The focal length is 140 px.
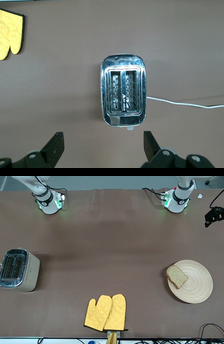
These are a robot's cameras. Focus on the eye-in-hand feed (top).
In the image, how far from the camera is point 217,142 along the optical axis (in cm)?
65.2

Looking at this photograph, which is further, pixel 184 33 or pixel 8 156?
pixel 8 156

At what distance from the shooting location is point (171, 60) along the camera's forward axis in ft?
2.059

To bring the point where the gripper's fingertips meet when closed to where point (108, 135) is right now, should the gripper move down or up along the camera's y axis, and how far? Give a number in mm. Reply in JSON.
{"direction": "down", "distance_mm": 189}

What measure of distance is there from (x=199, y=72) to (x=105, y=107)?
0.479 metres

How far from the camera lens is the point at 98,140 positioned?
2.152ft

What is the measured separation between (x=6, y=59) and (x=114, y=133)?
2.030 feet

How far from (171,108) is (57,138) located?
23.96 inches

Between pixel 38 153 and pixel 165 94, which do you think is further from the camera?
pixel 165 94

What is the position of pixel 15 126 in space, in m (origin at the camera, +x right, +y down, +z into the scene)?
(-0.474, 0.206, 0.652)

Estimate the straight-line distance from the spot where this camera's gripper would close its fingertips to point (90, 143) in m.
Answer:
0.551

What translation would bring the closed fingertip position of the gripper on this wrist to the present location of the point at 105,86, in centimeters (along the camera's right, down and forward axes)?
(-1.4, -5.4, 29.1)

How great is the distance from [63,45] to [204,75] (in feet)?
2.201

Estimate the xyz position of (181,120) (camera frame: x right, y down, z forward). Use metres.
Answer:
(0.329, 0.174, 0.645)

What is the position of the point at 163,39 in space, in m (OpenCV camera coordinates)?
(0.236, -0.209, 0.622)

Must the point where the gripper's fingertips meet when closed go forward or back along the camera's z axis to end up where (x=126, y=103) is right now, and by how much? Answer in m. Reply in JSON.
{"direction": "forward", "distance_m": 0.297}

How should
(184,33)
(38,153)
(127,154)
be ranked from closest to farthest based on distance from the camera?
1. (38,153)
2. (184,33)
3. (127,154)

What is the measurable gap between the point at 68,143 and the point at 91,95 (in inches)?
10.34

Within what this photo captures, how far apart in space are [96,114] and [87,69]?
0.219 meters

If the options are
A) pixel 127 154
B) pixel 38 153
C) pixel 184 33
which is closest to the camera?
pixel 38 153

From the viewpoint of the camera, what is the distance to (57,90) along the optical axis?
641 millimetres

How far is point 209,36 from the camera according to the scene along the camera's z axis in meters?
0.619

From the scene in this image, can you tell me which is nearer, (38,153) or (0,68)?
(38,153)

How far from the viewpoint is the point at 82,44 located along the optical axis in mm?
627

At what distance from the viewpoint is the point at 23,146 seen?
659 mm

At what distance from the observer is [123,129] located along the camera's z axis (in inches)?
25.64

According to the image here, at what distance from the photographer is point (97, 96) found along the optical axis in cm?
64.2
